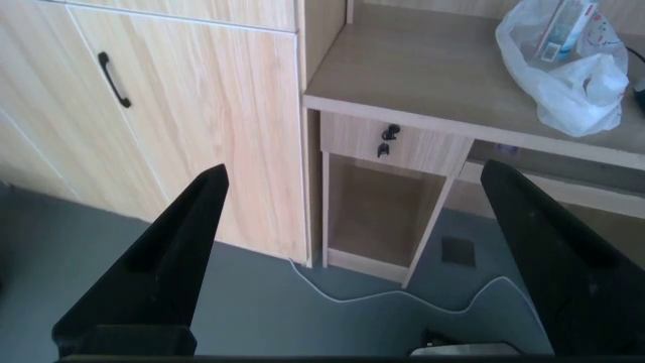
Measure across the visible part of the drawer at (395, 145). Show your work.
True span ≈ 28.7 cm
Opposite edges: (320, 131), (465, 158)
Span in pixels = √((465 − 320)² + (158 − 131)²) = 147 px
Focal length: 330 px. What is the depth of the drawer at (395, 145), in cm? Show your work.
Distance = focal length × true span / span in pixels = 330 × 28.7 / 147 = 64.4 cm
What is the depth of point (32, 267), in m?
1.091
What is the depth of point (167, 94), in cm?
69.5
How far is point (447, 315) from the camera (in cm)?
103.1
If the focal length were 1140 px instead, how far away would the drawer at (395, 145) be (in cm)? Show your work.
Distance = focal length × true span / span in pixels = 1140 × 28.7 / 147 = 222.6 cm
